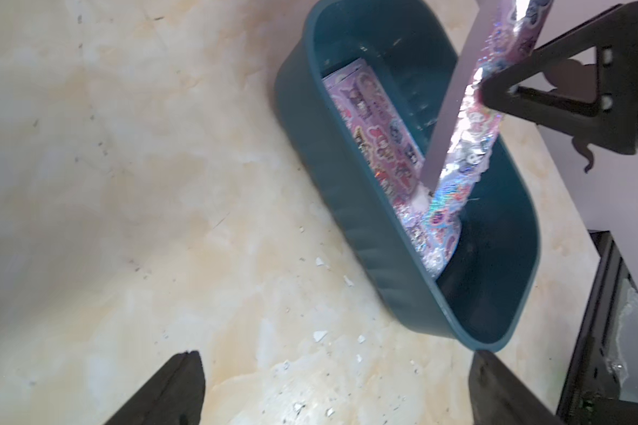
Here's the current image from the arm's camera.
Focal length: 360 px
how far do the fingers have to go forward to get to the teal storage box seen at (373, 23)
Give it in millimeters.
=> The gripper's remaining advance to be level with the teal storage box seen at (373, 23) is 268 millimeters.
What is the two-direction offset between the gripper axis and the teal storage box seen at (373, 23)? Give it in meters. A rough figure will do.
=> Aligning the claw with the teal storage box seen at (373, 23) in gripper coordinates takes 0.04 meters right and 0.05 meters up.
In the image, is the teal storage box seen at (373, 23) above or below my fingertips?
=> In the image, the teal storage box seen at (373, 23) is above the fingertips.
